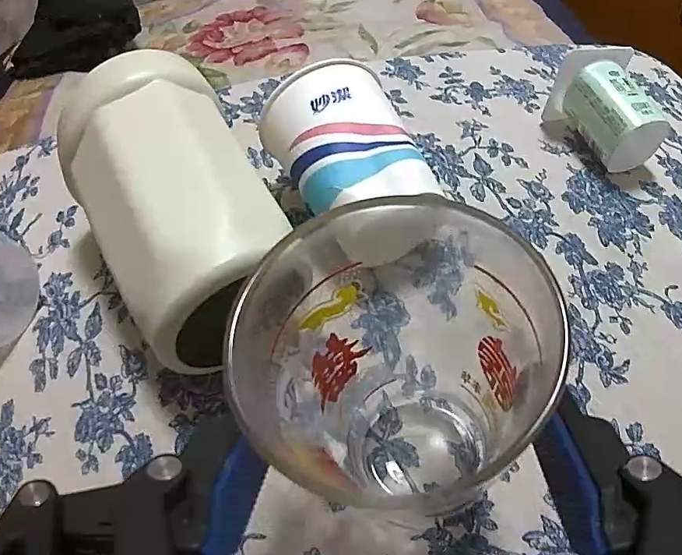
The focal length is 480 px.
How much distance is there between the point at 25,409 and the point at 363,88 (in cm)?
22.3

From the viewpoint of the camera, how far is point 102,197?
170 millimetres

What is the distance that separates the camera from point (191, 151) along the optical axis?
17.0 cm

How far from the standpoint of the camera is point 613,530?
0.06 metres

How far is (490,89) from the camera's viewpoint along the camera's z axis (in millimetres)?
309

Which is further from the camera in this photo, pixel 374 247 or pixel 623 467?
pixel 374 247

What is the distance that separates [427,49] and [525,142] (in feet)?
2.24

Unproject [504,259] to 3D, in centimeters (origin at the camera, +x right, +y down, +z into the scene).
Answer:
(3.5, -0.4, 9.8)

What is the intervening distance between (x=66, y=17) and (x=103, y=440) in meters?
1.07

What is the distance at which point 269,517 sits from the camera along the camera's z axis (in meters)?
0.16

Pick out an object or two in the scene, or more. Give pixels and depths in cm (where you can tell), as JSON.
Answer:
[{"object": "bed", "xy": [334, 12], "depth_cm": 97.2}, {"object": "glass cup", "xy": [399, 371]}]

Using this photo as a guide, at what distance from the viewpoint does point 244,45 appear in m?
0.90

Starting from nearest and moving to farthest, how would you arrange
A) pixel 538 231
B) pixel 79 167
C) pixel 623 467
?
pixel 623 467 → pixel 79 167 → pixel 538 231

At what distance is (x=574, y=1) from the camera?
4.575ft

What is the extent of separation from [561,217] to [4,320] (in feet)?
0.97

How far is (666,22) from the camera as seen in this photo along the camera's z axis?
103.6 centimetres

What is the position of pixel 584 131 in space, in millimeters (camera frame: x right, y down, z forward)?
(146, -89, 255)

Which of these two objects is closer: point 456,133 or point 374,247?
point 374,247
